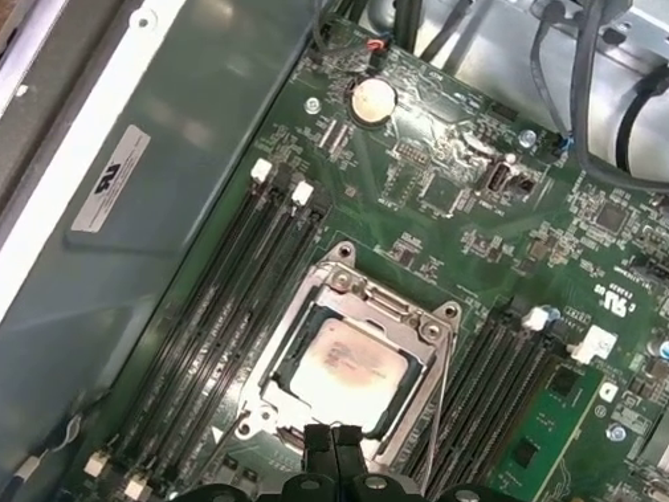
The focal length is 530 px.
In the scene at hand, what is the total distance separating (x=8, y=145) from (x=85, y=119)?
1.4 centimetres

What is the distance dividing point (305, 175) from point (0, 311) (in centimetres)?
16.6

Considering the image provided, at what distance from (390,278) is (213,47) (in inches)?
5.28

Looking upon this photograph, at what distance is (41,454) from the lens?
201 millimetres

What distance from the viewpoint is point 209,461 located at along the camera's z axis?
0.783 feet

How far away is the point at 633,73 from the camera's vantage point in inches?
10.45

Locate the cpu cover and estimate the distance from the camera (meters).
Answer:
(390, 298), 0.238 meters

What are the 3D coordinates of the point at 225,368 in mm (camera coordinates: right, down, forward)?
(-50, 54, 237)

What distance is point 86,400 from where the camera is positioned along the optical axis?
0.757 feet

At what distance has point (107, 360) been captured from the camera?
0.23 metres

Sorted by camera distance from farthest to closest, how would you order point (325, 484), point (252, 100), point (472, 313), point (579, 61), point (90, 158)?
point (472, 313) > point (252, 100) > point (579, 61) > point (325, 484) > point (90, 158)

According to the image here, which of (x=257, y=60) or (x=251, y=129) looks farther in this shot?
(x=251, y=129)

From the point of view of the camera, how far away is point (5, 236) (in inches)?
3.62

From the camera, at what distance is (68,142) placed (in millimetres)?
93

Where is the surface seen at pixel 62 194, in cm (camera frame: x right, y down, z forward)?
(-5.0, -1.0, 9.3)

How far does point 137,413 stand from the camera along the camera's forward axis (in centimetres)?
23.6

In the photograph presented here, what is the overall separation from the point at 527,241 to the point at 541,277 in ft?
0.06

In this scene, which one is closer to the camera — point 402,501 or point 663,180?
point 402,501
